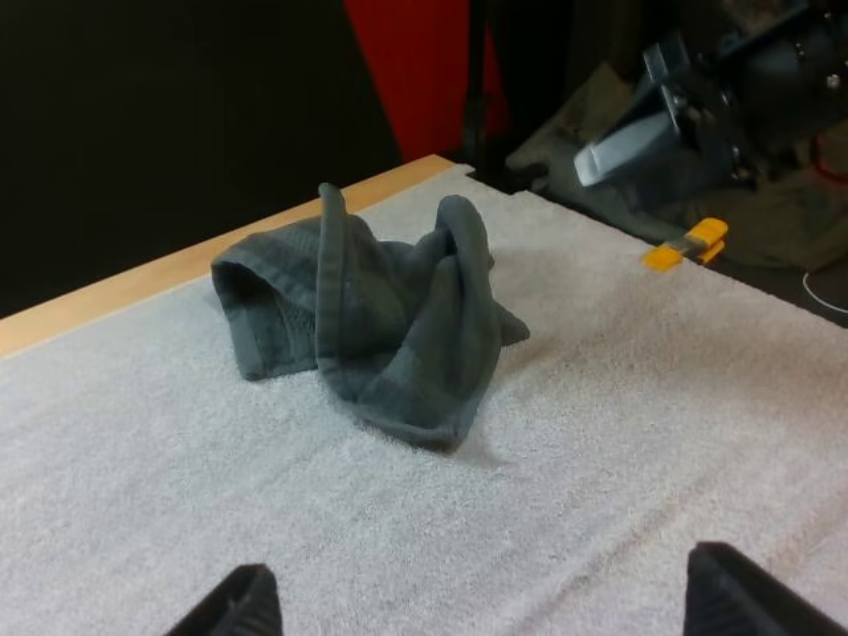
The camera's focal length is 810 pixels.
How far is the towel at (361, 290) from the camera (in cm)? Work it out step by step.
True size ≈ 21.7 cm
Endpoints: (239, 242), (501, 345)
Size in the image = √((501 - 239)² + (345 - 242)²) = 282 px
Depth = focal length × true size / size in the image = 810 × 21.7 / 282 = 62.3 cm
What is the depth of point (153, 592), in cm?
44.1
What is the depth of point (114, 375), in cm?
58.5
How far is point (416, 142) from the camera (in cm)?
156.1
